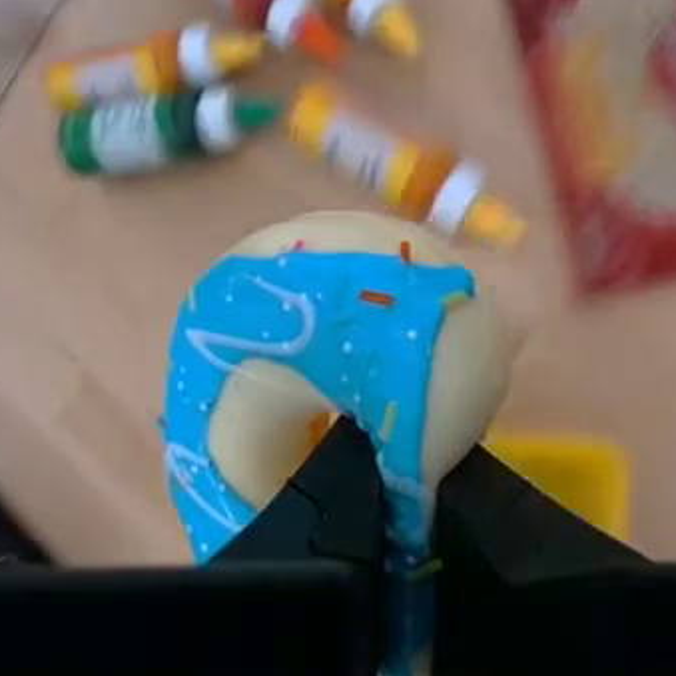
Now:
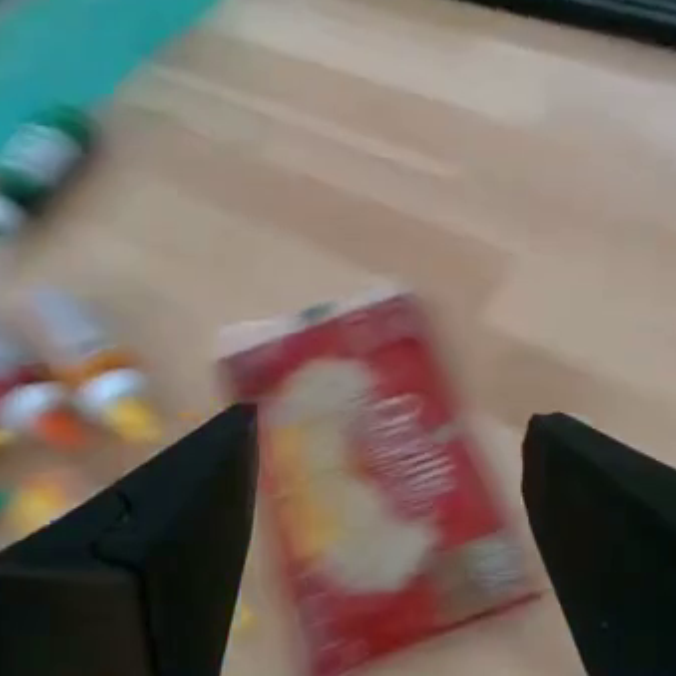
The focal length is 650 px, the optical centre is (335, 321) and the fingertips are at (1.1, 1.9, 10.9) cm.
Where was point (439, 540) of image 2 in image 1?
out of view
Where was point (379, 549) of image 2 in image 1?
[673, 174]
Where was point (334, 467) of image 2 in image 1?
[628, 84]
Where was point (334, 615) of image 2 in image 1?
[613, 235]
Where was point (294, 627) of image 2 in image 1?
[563, 245]
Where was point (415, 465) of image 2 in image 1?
out of view
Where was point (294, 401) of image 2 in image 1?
[588, 11]
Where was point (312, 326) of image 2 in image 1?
out of view
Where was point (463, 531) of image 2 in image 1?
out of view
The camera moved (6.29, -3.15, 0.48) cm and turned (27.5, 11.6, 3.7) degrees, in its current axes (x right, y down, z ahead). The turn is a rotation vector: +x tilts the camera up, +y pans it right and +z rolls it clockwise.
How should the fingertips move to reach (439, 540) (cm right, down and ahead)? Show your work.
Match in image 1: out of view, so can't triangulate
Depth by eye ≈ 27.8 cm
Right of the camera = (x − centre x) × depth / focal length = (439 − 335) × 27.8 / 650 = 4.4 cm
Down from the camera = (y − centre y) × depth / focal length = (540 − 321) × 27.8 / 650 = 9.4 cm
Offset = (right, down, depth) − fingertips = (4.4, 9.4, 27.8) − (1.1, 1.9, 10.9) = (3.3, 7.5, 16.9) cm
Would the fingertips close on that exact spot? no
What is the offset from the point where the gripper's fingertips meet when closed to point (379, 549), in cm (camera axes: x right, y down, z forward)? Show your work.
Match in image 1: (673, 174)
Lens distortion: small
With the camera's turn undone = (673, 174) rotated by (-27.5, -11.6, -3.7) degrees = (519, 476)
Disparity in x = 519 − 379 = 140 px
Pixels from centre = 519 − 335 = 184 px
Depth = (focal length × move right − pixels from centre × move ahead) / disparity = (650 × 6.29 − 184 × 0.48) / 140 = (4088.5 − 88.32) / 140 = 4000.18 / 140 = 28.6 cm
Right of the camera = (x − centre x) × depth / focal length = (379 − 335) × 28.6 / 650 = 1.9 cm
Down from the camera = (y − centre y) × depth / focal length = (549 − 321) × 28.6 / 650 = 10.0 cm
Offset = (right, down, depth) − fingertips = (1.9, 10.0, 28.6) − (1.1, 1.9, 10.9) = (0.8, 8.1, 17.7) cm
Would the fingertips close on that exact spot? no
